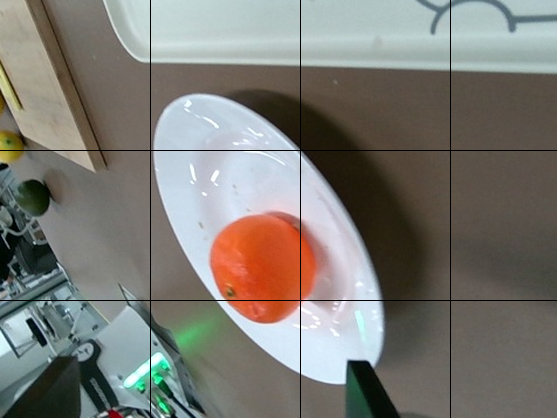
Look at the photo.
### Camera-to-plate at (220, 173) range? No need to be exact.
Around 34 centimeters.

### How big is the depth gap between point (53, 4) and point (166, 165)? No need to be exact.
About 9 centimeters further away.

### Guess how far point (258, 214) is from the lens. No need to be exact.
I'd estimate 31 centimeters.

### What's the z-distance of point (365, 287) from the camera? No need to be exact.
24 centimeters or so.

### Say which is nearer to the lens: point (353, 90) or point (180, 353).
That would be point (353, 90).

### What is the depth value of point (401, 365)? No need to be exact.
Point (401, 365) sits about 30 centimeters away.

